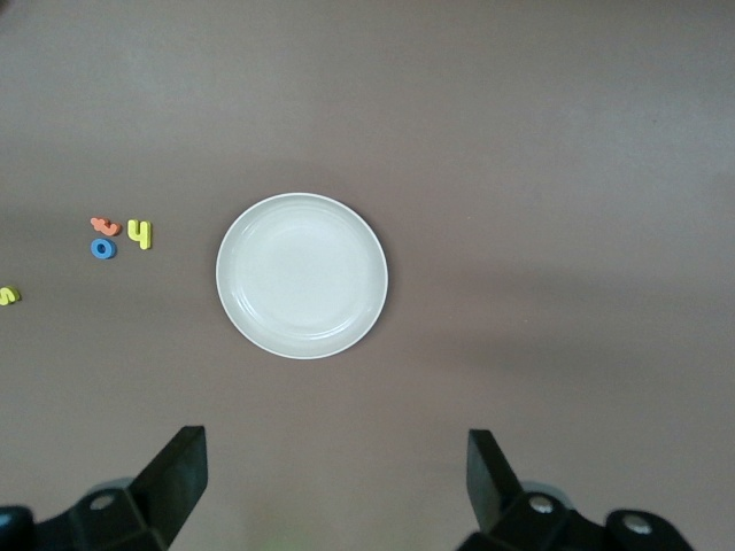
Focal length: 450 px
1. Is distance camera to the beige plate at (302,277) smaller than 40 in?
Yes.
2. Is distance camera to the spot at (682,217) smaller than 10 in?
No.
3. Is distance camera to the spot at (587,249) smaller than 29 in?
Yes.
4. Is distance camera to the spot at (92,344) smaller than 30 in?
Yes.
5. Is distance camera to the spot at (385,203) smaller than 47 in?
Yes.
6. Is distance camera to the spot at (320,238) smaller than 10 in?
No.
